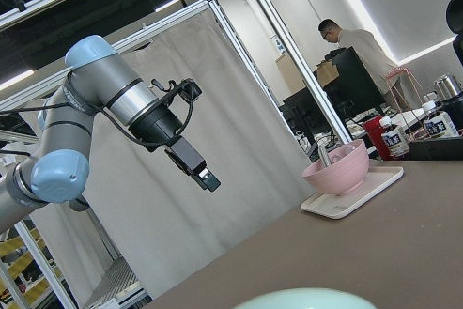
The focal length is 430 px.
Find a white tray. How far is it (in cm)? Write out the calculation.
Location: (330, 206)
Endpoints: (314, 212), (403, 169)
Size in pixels = sqrt((403 - 314)^2 + (212 - 169)^2) = 99 px
Real size ≈ 24.9 cm
Depth = focal length * real size / size in pixels = 430 * 24.9 / 99 = 108.2 cm
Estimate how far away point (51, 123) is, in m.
0.65
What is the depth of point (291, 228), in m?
1.16
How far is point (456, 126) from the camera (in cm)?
109.7
